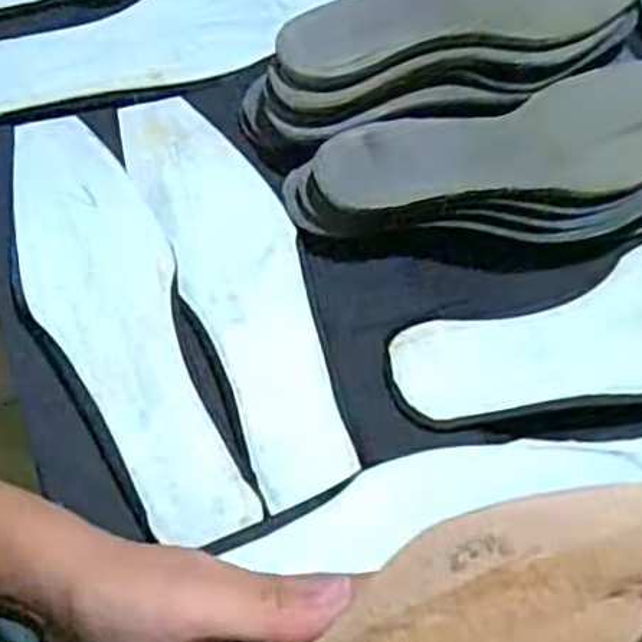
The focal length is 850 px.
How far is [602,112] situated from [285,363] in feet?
0.79

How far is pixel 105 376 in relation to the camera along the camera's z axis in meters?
0.44

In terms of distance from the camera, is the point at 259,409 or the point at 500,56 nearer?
the point at 259,409

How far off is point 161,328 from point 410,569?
0.23 m

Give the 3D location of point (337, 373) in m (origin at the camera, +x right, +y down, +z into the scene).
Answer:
(0.007, 0.027, 0.475)

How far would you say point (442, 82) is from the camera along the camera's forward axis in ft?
1.67

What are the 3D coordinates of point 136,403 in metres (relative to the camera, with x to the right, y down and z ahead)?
(-0.097, 0.042, 0.440)

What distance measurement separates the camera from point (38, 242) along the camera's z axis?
0.46 m

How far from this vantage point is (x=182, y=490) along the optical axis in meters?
0.43

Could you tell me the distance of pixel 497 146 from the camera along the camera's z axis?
49.2 centimetres

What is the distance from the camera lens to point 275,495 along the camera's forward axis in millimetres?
450

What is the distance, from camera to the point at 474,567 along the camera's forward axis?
0.26m

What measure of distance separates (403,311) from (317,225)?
0.228 ft

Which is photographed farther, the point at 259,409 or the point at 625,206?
the point at 625,206

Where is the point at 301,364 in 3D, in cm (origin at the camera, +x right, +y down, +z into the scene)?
(-1.3, 2.2, 46.7)

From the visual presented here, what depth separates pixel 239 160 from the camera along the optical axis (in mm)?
507

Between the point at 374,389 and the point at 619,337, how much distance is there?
0.472ft

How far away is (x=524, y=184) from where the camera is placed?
491 mm

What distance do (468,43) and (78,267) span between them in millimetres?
265

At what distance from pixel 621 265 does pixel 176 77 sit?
29.2 centimetres
